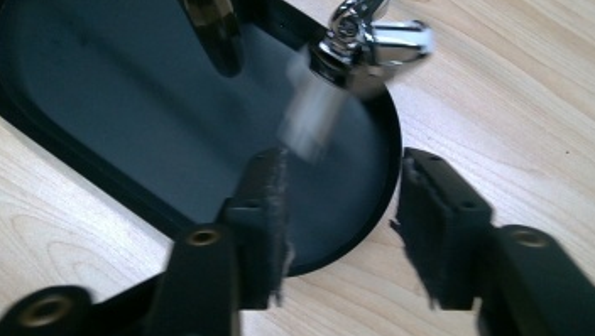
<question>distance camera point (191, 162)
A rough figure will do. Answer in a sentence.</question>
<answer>Point (191, 162) has a depth from the camera of 24 cm.</answer>
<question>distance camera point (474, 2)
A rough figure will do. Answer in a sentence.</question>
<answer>Point (474, 2) has a depth from the camera of 26 cm.</answer>
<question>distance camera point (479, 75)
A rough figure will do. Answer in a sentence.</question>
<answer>Point (479, 75) has a depth from the camera of 25 cm.</answer>
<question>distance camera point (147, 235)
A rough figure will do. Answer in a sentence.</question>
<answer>Point (147, 235) has a depth from the camera of 24 cm.</answer>
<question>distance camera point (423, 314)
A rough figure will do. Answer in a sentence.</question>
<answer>Point (423, 314) has a depth from the camera of 23 cm.</answer>
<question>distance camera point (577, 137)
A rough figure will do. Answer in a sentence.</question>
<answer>Point (577, 137) has a depth from the camera of 24 cm.</answer>
